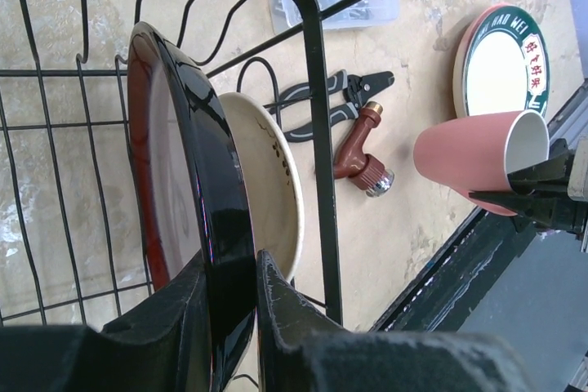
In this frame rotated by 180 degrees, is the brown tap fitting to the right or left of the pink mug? right
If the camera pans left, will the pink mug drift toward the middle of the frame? no
